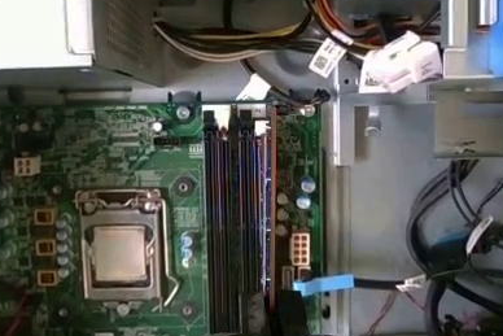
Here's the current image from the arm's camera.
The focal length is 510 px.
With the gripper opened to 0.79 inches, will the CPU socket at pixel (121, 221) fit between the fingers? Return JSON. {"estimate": false}
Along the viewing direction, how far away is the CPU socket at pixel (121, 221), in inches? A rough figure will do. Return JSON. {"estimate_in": 12}
